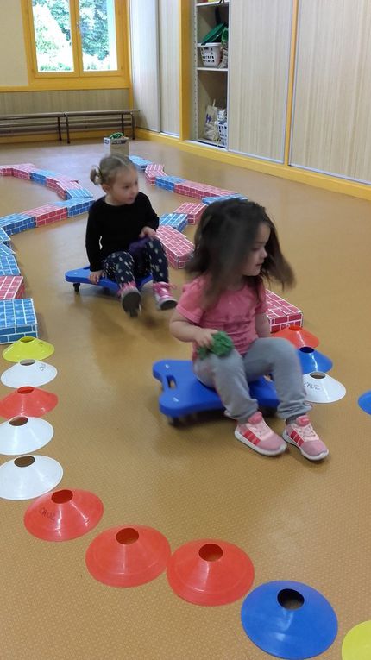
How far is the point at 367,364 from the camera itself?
2.04 metres

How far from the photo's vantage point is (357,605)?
112 cm

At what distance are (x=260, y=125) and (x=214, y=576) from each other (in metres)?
5.18

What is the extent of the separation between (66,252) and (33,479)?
6.89ft

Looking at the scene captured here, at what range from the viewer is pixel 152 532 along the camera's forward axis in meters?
1.29

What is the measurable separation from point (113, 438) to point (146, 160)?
15.6 feet

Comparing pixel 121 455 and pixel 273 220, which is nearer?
pixel 121 455

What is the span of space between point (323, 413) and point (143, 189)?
3514mm

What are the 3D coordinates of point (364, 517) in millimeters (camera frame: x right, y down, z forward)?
(416, 435, 1349)

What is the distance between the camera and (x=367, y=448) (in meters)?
1.60

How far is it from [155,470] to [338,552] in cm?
50

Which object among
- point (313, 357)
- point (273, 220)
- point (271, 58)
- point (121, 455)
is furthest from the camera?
point (271, 58)

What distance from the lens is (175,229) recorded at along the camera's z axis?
3457 mm

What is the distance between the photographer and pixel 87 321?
2463 millimetres

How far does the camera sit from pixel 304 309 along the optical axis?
253cm

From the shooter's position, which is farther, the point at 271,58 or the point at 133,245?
the point at 271,58

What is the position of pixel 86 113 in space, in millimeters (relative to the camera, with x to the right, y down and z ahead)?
(-1349, -2957, 7922)

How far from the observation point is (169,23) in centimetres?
708

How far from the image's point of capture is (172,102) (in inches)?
292

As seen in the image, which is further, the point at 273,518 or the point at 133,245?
the point at 133,245

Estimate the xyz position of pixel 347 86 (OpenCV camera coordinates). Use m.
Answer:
(1.26, -1.90, 4.52)

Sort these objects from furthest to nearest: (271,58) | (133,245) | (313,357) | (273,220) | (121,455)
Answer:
(271,58) → (273,220) → (133,245) → (313,357) → (121,455)

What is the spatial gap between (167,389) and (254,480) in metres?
0.39
